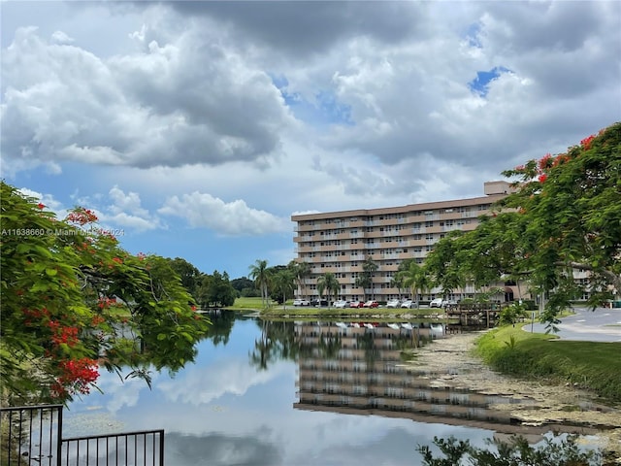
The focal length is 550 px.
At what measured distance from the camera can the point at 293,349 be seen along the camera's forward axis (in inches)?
1774

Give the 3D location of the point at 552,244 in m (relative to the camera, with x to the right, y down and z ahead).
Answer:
(8.80, 0.41, 19.95)

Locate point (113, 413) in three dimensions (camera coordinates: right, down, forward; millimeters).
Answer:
(-7917, 7216, 22000)

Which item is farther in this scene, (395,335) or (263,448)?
(395,335)

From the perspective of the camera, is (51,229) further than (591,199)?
No

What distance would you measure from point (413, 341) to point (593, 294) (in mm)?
25701

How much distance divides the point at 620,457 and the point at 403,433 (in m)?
6.67

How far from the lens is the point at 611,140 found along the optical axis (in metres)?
20.2

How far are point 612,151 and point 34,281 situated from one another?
1913 centimetres

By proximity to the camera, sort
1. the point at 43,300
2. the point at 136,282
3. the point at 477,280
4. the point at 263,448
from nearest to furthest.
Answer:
the point at 43,300, the point at 136,282, the point at 263,448, the point at 477,280

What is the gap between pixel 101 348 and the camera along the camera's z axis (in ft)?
32.1

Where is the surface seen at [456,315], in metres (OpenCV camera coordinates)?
(20.86, 11.71, 78.38)

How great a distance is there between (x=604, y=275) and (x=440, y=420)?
8655mm

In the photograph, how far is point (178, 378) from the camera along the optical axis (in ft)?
104

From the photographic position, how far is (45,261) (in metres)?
7.36

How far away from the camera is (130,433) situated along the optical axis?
9805 millimetres

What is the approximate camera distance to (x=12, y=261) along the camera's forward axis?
7.34 metres

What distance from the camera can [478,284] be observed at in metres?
26.5

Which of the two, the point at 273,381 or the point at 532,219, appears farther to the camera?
the point at 273,381

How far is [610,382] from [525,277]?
6294 millimetres

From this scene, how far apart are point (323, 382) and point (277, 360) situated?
9.86 meters

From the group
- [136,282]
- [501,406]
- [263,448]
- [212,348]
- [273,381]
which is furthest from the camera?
[212,348]

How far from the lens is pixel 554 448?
15.5 meters
